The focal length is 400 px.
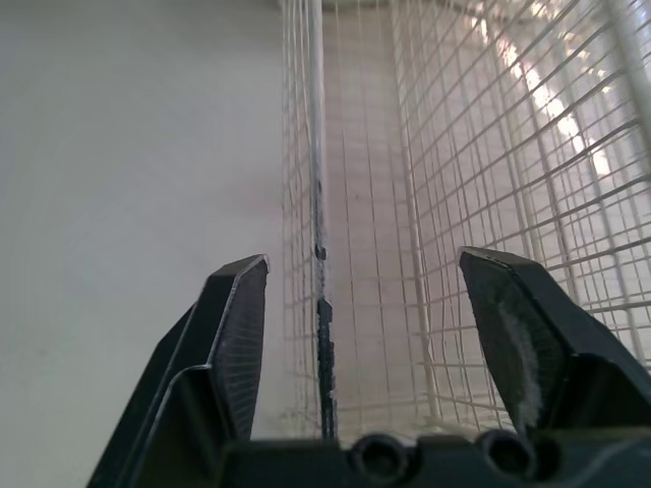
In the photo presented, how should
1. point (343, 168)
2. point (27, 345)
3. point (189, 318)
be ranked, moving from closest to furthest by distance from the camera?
point (189, 318), point (27, 345), point (343, 168)

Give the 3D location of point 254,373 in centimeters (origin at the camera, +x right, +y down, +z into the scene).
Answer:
(-1.4, 2.7, 8.0)

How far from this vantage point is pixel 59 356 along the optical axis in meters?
0.164

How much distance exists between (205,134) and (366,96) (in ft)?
0.331

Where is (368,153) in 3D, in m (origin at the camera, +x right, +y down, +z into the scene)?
(0.027, -0.053, 0.232)

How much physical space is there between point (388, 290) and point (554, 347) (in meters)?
0.154

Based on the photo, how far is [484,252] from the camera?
0.091 metres

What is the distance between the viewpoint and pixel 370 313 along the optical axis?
209mm

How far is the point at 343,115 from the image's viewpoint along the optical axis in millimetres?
234

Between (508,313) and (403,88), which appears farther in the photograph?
(403,88)

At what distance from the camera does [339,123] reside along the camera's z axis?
0.758ft

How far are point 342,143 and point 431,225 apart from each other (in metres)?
0.071

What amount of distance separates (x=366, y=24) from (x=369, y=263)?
0.517 ft

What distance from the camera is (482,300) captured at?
0.279 feet

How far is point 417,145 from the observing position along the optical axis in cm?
24.3

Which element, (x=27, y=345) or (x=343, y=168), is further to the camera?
(x=343, y=168)

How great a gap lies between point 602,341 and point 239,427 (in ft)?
0.202

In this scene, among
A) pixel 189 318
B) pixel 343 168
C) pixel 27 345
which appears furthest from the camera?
pixel 343 168

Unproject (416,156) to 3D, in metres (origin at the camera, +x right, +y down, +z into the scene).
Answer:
(0.057, -0.054, 0.241)

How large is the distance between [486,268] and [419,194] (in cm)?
15.7

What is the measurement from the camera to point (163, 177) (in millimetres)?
195

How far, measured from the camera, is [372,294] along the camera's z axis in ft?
0.696
